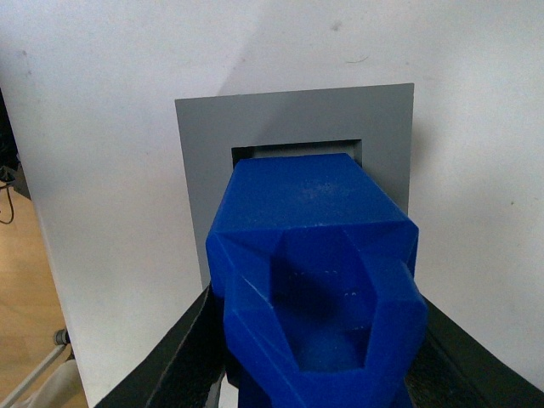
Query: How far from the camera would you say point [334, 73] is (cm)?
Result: About 20.1 cm
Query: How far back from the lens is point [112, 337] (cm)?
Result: About 24.9 cm
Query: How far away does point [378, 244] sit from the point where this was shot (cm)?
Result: About 7.2 cm
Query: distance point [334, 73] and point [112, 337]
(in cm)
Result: About 24.0 cm
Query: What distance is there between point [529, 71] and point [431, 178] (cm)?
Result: About 8.3 cm
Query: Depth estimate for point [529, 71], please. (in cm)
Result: About 20.2 cm
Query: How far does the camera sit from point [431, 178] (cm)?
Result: About 21.8 cm
